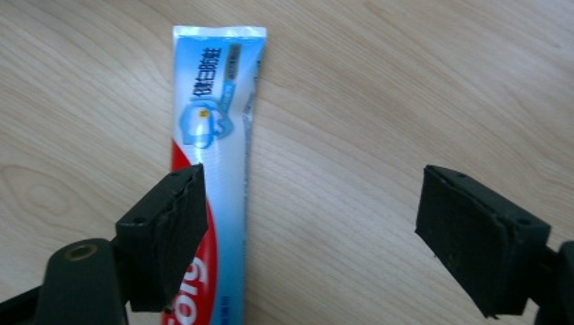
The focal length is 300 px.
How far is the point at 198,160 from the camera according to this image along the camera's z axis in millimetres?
149

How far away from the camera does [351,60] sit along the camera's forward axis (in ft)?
0.664

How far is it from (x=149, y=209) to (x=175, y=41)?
145mm

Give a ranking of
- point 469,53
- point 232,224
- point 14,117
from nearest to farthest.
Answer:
1. point 232,224
2. point 14,117
3. point 469,53

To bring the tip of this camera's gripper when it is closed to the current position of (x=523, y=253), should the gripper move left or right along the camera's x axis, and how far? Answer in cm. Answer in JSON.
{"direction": "right", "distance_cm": 4.1}

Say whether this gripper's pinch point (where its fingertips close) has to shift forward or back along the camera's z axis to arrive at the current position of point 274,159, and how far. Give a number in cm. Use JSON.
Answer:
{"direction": "forward", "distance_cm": 6.9}

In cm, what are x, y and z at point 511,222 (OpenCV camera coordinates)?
(4.8, 1.3, 6.3)

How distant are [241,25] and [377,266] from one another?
17.9 centimetres

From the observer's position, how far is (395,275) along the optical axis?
0.575 ft

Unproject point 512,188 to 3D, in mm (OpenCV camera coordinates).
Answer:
(150, 18, 194)

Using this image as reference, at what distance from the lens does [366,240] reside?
0.177m

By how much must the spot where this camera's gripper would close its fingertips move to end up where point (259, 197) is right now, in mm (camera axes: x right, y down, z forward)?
(-25, 14, 63)

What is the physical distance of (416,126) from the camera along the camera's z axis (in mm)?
196

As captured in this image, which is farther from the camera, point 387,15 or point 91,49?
point 387,15

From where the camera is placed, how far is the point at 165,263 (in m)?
0.069

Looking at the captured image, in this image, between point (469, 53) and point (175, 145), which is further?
point (469, 53)

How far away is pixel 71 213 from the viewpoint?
163 mm

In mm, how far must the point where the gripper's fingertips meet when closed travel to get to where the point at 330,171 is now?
74

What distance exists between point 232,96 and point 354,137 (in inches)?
3.18

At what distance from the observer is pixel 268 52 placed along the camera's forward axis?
19.8cm

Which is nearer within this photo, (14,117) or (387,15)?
(14,117)

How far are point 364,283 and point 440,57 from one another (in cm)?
16.4

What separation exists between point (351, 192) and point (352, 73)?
0.267 feet

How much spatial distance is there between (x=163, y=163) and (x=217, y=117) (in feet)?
0.157

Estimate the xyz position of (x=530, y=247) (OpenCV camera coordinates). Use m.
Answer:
(0.051, 0.018, 0.061)

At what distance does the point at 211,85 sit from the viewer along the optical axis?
0.162 metres

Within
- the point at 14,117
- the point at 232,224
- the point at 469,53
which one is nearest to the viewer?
the point at 232,224
